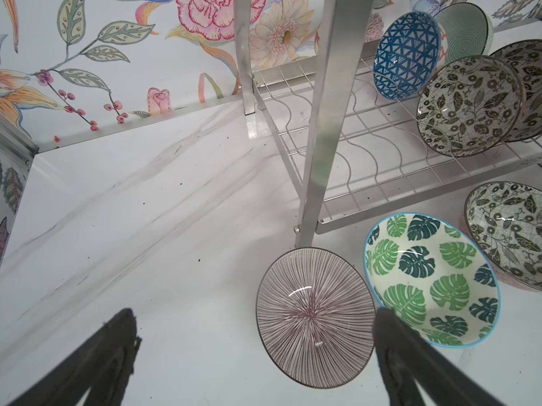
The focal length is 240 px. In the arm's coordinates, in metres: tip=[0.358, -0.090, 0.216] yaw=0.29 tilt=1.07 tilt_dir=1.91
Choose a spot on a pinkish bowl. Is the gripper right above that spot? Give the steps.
Pinkish bowl: pixel (314, 318)
Spot straight below the gripper: (268, 346)
Error right in the picture ≈ 0.052 m
Error up in the picture ≈ 0.026 m
Picture right, in the arm's axes = (cos(yaw), sin(yaw)) = (cos(0.29), sin(0.29)) = (0.958, 0.286)
Picture up, in the arm's axes = (-sin(yaw), cos(yaw)) = (-0.286, 0.958)
Move = error right × picture right + error up × picture up = 0.052 × (0.958, 0.286) + 0.026 × (-0.286, 0.958) = (0.042, 0.040) m
Goal = tip + move = (0.358, -0.090) + (0.042, 0.040) = (0.400, -0.050) m
Distance to move = √(0.042² + 0.040²) = 0.058 m
Lined up (within 0.02 m)? 0.058 ≥ 0.02, so no
